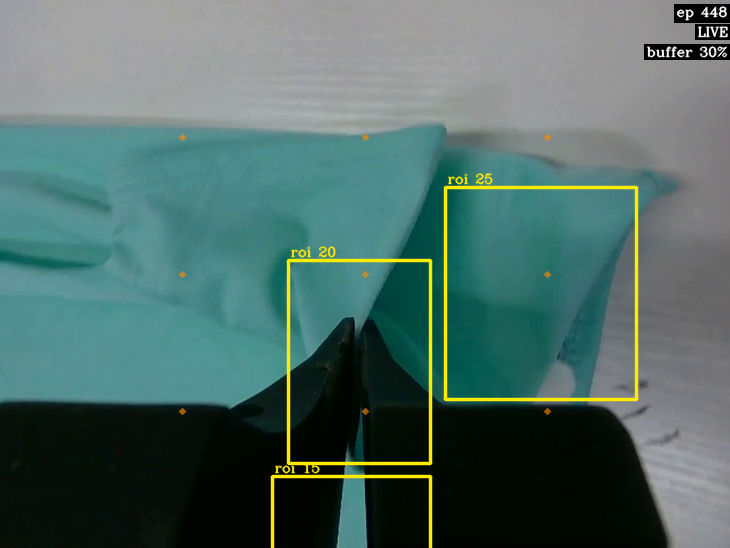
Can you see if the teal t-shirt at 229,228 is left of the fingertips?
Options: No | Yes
Yes
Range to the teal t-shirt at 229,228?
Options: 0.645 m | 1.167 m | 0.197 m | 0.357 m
0.197 m
